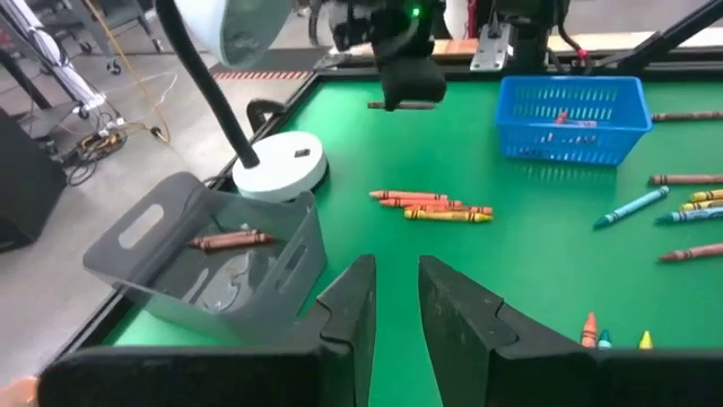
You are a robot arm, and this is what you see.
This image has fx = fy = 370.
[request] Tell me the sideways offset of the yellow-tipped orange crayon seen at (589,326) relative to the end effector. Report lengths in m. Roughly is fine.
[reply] 0.16 metres right
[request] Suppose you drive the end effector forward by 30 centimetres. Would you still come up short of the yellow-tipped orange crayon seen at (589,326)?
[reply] no
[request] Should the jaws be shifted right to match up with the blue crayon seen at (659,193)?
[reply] yes
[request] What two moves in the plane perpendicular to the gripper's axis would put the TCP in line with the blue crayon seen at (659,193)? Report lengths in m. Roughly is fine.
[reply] 0.28 metres right, 0.06 metres down
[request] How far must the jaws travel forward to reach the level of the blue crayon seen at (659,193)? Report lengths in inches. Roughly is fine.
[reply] 10 inches
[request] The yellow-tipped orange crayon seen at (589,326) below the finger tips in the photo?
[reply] yes
